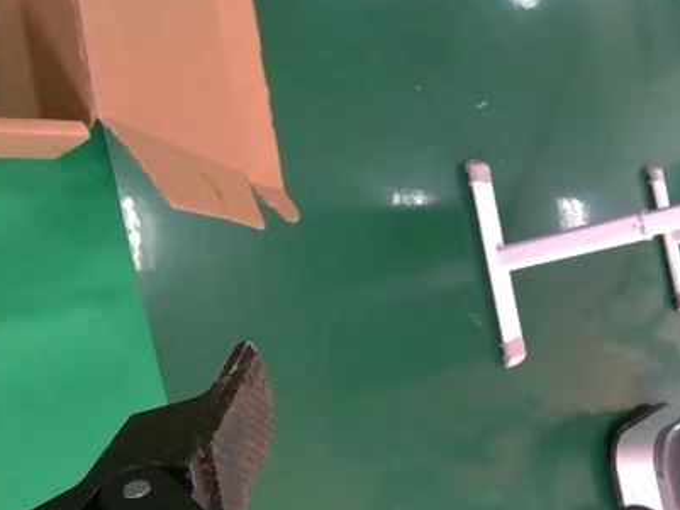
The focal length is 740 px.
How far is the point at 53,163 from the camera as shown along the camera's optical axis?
409 mm

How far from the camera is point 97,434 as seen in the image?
15.46 inches

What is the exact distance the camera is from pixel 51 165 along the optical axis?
16.07 inches

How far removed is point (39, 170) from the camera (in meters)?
0.403

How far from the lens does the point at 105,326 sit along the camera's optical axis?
406 millimetres

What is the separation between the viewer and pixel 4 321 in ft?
1.237

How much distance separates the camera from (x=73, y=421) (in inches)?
15.23

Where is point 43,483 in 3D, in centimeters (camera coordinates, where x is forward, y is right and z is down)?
(37.2, -14.0, 11.1)

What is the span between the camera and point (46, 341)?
0.387m

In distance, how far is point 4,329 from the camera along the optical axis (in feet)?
1.235
